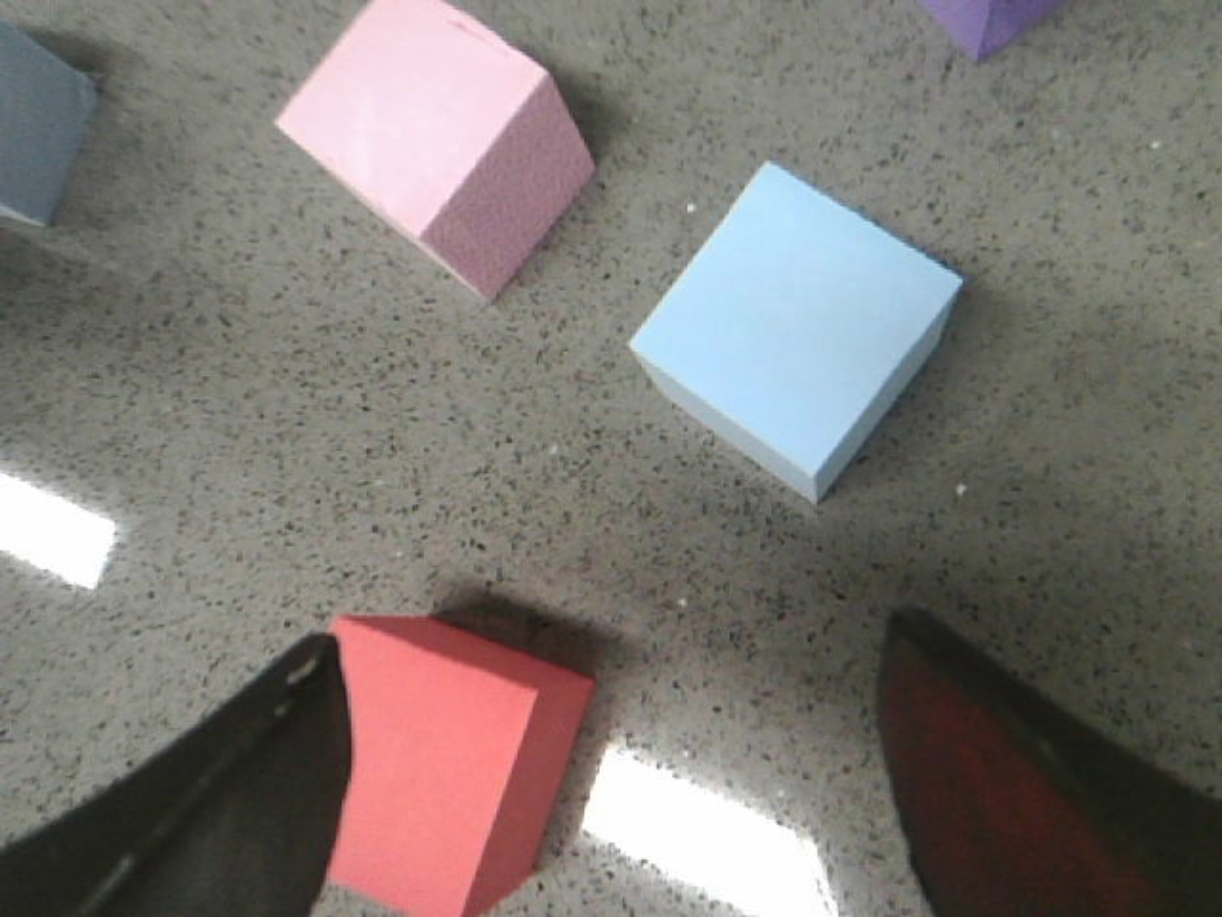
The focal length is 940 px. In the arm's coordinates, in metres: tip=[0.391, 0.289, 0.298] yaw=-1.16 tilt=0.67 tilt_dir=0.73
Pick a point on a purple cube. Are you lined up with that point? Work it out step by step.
Purple cube: pixel (978, 39)
Going straight down, the gripper lands at: (774, 695)
Offset right in the image ≈ 0.077 m
Offset up in the image ≈ 0.191 m
Image right, in the arm's axes = (cos(yaw), sin(yaw)) = (cos(-1.16), sin(-1.16)) = (0.399, -0.917)
Image up, in the arm's axes = (-sin(yaw), cos(yaw)) = (0.917, 0.399)
Move = offset right × image right + offset up × image up = 0.077 × (0.399, -0.917) + 0.191 × (0.917, 0.399) = (0.206, 0.006) m
Goal = tip + move = (0.391, 0.289) + (0.206, 0.006) = (0.597, 0.295) m
Distance to move = √(0.206² + 0.006²) = 0.206 m
Lined up (within 0.02 m)? 0.206 ≥ 0.02, so no
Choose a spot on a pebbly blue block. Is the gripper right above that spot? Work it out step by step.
Pebbly blue block: pixel (48, 100)
Going straight down, the gripper lands at: (774, 695)
Offset right in the image ≈ -0.252 m
Offset up in the image ≈ 0.223 m
Image right, in the arm's axes = (cos(yaw), sin(yaw)) = (cos(-1.16), sin(-1.16)) = (0.399, -0.917)
Image up, in the arm's axes = (-sin(yaw), cos(yaw)) = (0.917, 0.399)
Move = offset right × image right + offset up × image up = -0.252 × (0.399, -0.917) + 0.223 × (0.917, 0.399) = (0.104, 0.320) m
Goal = tip + move = (0.391, 0.289) + (0.104, 0.320) = (0.495, 0.609) m
Distance to move = √(0.104² + 0.320²) = 0.336 m
Lined up (within 0.02 m)? 0.336 ≥ 0.02, so no
